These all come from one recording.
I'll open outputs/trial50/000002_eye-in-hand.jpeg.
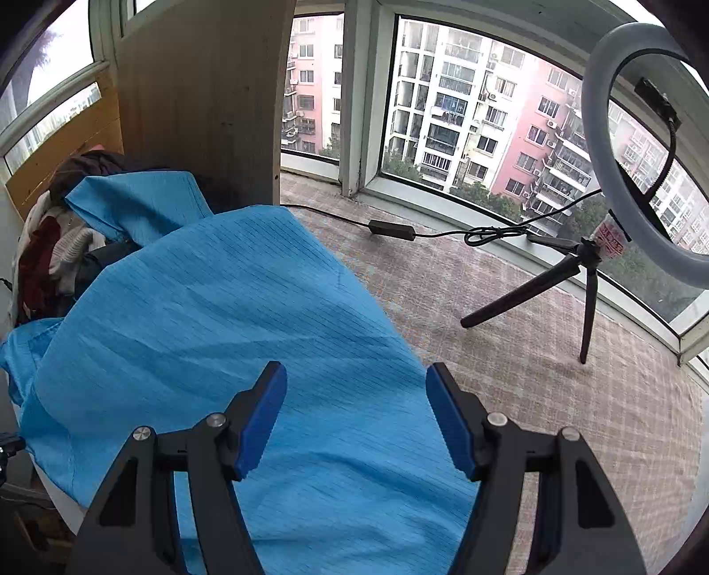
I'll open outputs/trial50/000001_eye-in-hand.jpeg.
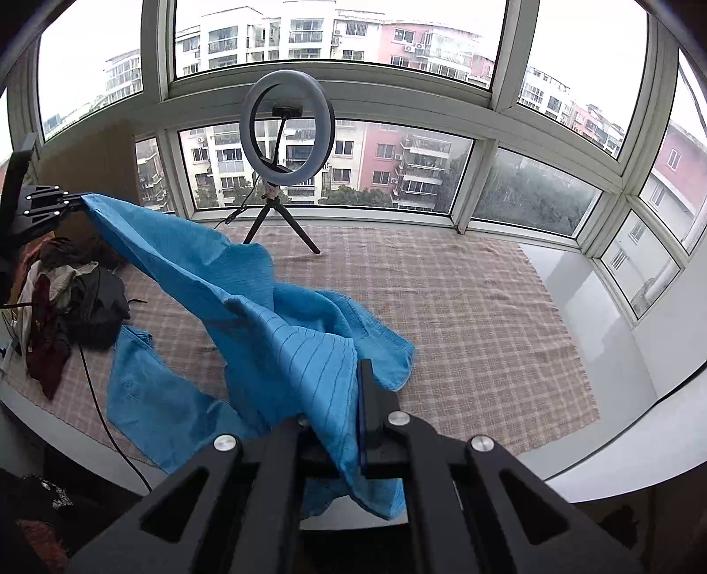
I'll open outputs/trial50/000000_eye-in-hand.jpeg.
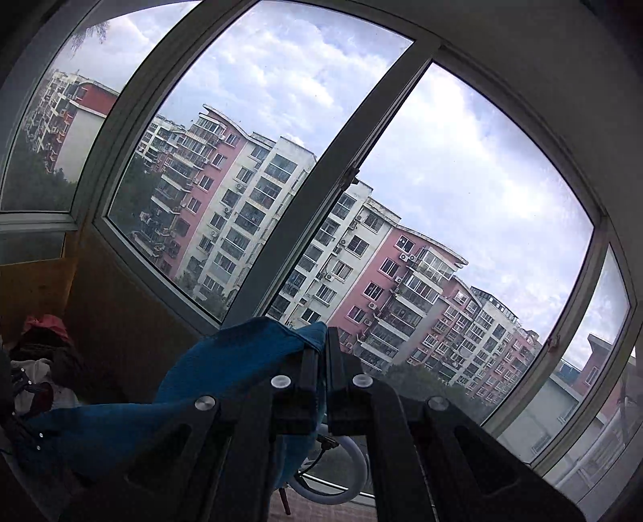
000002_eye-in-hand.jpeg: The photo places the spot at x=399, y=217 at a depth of 39 cm.
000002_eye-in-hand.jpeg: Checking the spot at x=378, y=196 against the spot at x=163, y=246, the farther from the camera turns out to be the spot at x=378, y=196.
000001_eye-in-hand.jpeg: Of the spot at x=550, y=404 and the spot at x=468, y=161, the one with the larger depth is the spot at x=468, y=161.
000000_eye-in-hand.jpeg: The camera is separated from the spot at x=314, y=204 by 49 cm.
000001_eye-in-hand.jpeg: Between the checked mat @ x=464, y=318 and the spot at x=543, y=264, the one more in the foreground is the checked mat @ x=464, y=318.
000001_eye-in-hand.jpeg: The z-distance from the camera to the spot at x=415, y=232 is 81 cm.
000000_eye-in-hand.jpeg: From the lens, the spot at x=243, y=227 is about 56 cm away.
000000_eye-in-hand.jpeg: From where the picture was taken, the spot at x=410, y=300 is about 55 cm away.
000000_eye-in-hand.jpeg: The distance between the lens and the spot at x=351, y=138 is 47 cm.
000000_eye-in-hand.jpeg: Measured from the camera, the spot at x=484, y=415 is 56 cm away.
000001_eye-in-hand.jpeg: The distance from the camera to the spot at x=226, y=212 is 81 cm.
